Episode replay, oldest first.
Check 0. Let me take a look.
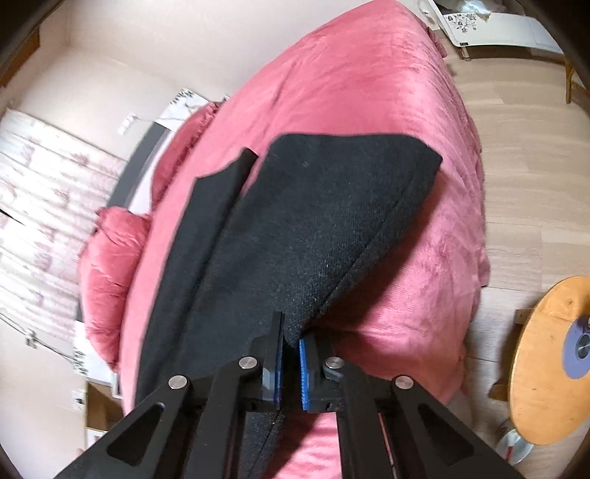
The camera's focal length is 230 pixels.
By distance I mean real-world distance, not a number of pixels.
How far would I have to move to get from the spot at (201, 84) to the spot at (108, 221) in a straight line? I'd say 174.3cm.
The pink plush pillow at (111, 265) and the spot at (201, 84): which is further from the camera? I think the spot at (201, 84).
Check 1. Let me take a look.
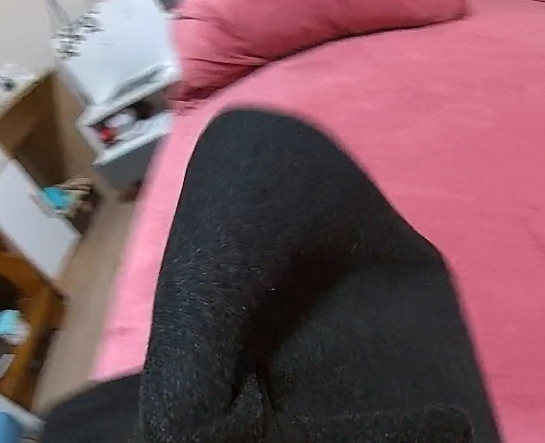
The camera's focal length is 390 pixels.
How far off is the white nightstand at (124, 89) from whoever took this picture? Close to 164.3cm.
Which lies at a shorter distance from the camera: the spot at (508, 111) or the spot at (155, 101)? Pretty sure it's the spot at (508, 111).
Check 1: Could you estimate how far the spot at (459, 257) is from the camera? Maybe 32.2cm.
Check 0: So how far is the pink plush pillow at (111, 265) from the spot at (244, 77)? Straight line: 195.0cm.
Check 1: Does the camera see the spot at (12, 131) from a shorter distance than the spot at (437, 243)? Nope.
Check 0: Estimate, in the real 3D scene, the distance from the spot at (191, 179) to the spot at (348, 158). Somewhere around 66.1cm.
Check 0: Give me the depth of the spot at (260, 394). Its depth is about 6.8cm.
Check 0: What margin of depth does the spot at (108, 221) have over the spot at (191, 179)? It's 43.8cm deeper.
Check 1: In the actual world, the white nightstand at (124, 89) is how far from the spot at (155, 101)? About 16.6cm apart.
